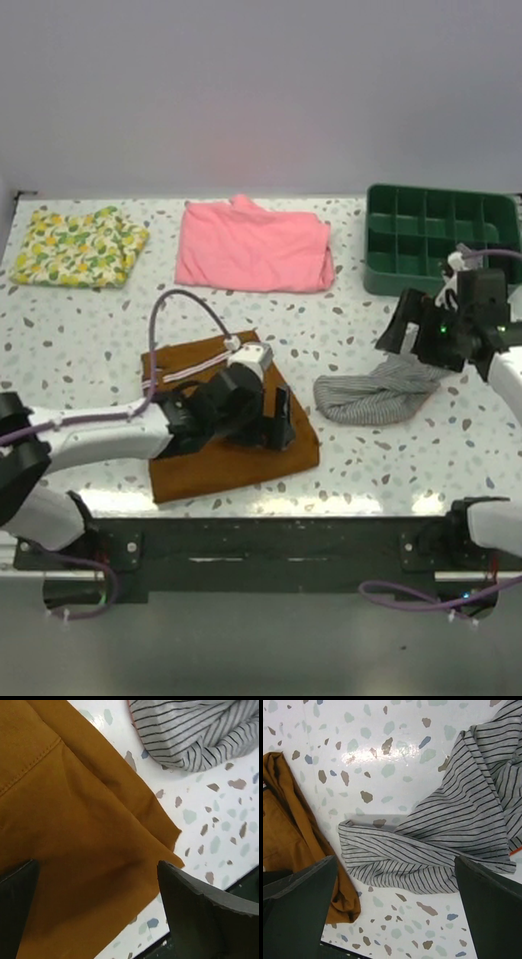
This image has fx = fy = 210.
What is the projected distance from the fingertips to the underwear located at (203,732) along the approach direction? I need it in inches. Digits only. 4.0
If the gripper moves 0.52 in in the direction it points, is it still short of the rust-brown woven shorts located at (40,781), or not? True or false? True
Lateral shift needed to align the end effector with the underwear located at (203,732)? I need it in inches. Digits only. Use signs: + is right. 3.5
